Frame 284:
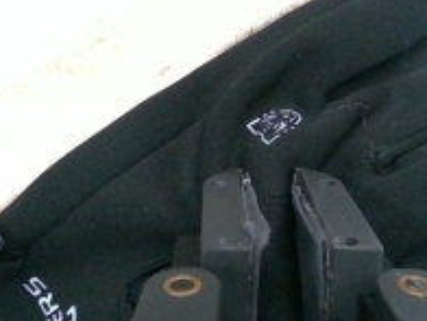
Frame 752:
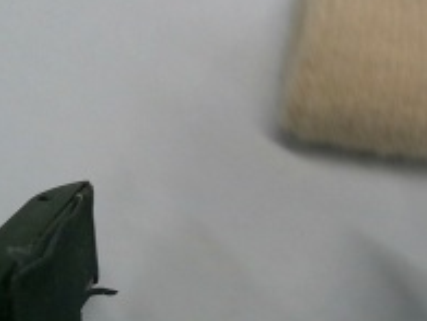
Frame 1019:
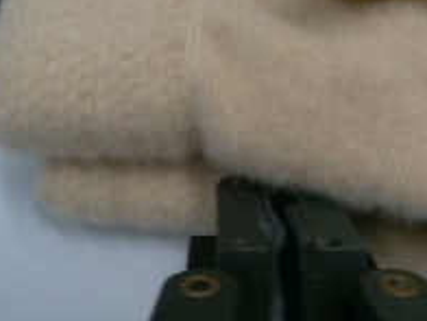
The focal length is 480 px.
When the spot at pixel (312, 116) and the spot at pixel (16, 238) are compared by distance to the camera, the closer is the spot at pixel (312, 116).
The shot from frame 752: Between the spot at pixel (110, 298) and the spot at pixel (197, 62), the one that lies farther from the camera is the spot at pixel (197, 62).
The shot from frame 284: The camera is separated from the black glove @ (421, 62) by 0.120 m.
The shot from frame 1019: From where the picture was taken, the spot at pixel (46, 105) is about 0.092 m away.
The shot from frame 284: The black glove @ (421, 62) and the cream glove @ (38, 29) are 0.097 m apart.
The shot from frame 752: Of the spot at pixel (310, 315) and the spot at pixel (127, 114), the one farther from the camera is the spot at pixel (127, 114).
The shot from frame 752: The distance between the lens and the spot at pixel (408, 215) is 0.124 m.
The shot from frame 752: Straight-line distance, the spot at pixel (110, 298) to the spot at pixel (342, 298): 0.057 m.
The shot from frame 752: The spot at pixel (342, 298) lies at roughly 0.113 m from the camera.
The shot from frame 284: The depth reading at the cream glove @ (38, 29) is 0.121 m.
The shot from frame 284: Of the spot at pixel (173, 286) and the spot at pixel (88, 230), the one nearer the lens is the spot at pixel (173, 286).
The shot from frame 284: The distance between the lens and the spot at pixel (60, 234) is 0.094 m.
